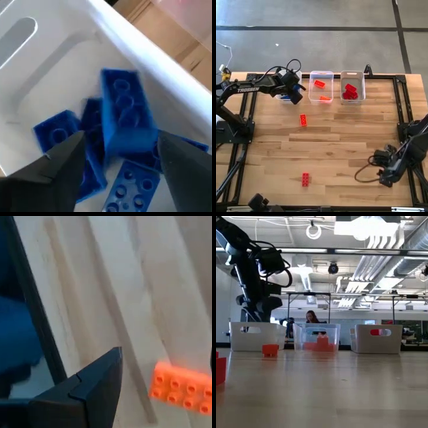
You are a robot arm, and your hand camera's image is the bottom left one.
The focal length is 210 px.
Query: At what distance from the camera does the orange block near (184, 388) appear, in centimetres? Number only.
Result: 19.7
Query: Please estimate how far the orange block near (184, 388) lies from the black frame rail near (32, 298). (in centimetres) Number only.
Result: 21.3
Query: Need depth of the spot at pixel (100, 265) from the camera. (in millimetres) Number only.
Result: 246
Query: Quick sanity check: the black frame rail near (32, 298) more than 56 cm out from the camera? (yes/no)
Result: no
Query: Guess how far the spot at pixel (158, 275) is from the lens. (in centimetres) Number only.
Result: 21.7
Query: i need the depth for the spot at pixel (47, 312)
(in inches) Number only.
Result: 11.2
